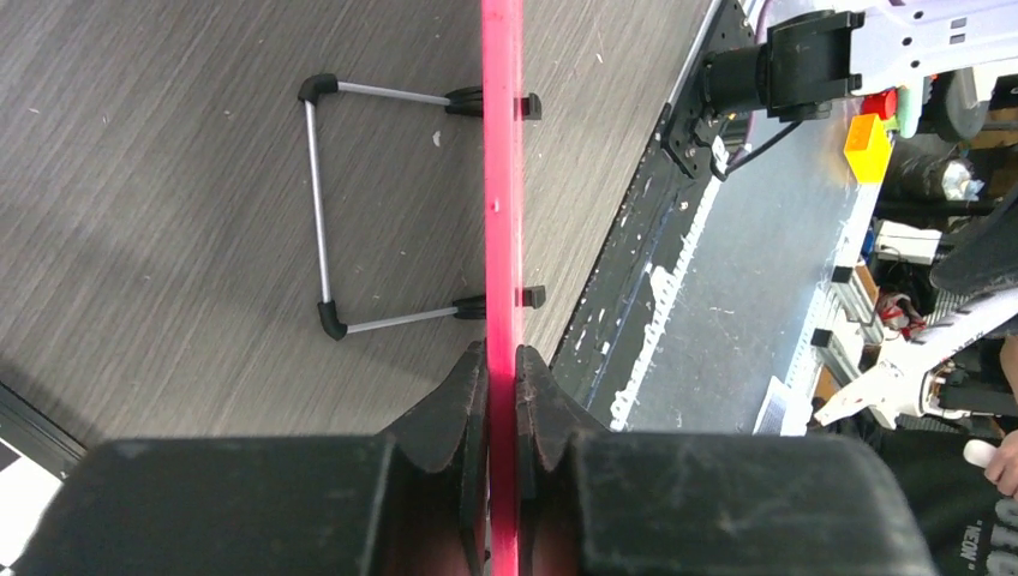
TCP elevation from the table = 206 millimetres
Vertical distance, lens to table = 320 millimetres
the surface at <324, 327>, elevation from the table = 0 millimetres
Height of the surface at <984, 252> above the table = 289 millimetres
